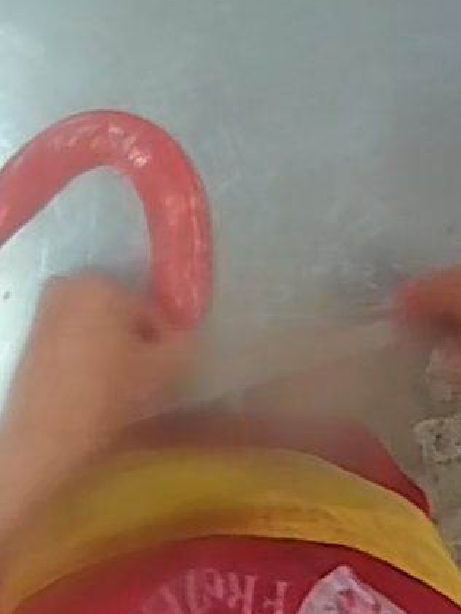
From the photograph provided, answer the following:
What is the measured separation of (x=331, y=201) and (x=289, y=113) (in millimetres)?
61

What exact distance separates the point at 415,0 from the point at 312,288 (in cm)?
19.0

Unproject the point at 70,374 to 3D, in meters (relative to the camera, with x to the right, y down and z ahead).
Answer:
(-0.080, 0.033, 0.423)

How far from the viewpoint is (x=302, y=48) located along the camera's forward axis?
0.53 metres

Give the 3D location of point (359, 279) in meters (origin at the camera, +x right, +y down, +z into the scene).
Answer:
(0.080, -0.018, 0.554)

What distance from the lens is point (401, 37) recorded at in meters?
0.55

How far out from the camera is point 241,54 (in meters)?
0.52

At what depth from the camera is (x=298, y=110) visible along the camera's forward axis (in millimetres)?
532

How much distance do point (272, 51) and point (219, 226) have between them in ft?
0.36

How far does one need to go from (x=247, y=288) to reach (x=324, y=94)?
12.9 centimetres

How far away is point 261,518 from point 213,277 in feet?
0.49

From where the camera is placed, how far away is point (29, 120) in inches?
20.11

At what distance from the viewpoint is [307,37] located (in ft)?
1.74

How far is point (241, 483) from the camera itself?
579 millimetres

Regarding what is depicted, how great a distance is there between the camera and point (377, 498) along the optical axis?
26.22 inches

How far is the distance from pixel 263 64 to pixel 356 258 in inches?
5.27

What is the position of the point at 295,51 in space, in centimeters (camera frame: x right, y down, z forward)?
(3.9, -15.7, 52.9)

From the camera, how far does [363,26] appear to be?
1.772 ft
